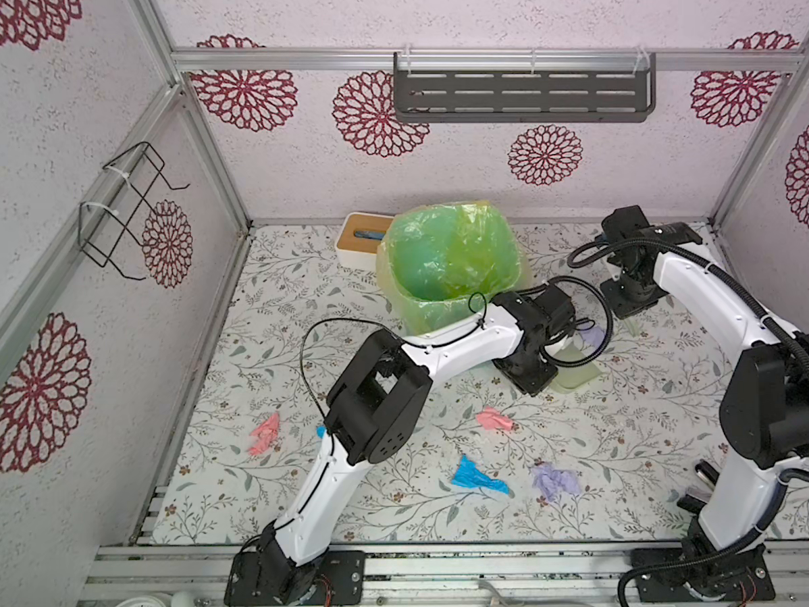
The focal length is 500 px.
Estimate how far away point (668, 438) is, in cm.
90.2
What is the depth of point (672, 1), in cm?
88.1
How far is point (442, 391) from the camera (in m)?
0.952
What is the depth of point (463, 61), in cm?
93.8
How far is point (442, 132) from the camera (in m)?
1.098
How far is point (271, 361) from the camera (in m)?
0.997
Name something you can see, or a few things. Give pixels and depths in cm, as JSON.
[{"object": "purple paper scrap", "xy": [552, 480], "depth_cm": 83.7}, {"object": "pink paper scrap", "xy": [489, 418], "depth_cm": 90.6}, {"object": "white wooden-top tissue box", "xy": [358, 236], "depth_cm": 114.0}, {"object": "blue paper scrap", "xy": [466, 472], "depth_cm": 86.1}]
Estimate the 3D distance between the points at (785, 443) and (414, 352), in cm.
39.4
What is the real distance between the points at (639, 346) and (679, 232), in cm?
42.0
